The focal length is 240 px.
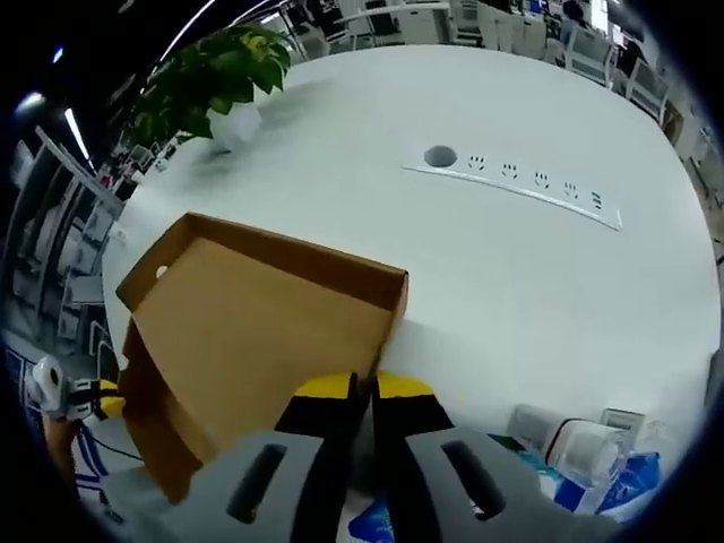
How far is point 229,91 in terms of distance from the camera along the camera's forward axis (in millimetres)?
293

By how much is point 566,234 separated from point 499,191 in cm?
8.8

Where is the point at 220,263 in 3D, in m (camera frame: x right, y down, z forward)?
(-0.153, -0.005, 0.222)

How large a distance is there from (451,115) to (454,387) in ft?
1.16

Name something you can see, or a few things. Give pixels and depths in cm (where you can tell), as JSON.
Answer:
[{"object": "lid", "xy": [272, 328], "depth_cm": 16.4}, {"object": "blue packet", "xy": [379, 526]}]

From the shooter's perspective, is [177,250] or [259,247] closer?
[259,247]

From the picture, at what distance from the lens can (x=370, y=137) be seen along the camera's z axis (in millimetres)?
311

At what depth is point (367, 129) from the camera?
0.32 m

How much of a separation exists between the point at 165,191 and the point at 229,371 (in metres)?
0.74

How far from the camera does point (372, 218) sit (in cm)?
24.9

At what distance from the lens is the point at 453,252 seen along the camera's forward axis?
20.9cm

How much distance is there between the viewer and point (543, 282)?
0.17 meters

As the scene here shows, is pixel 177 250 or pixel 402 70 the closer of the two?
pixel 177 250

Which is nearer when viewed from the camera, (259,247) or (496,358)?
(496,358)

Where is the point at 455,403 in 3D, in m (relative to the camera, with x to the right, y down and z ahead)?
(0.073, 0.108, 0.158)

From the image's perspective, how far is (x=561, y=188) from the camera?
197mm

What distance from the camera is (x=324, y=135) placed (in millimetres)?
348

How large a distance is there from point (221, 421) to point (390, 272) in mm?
156
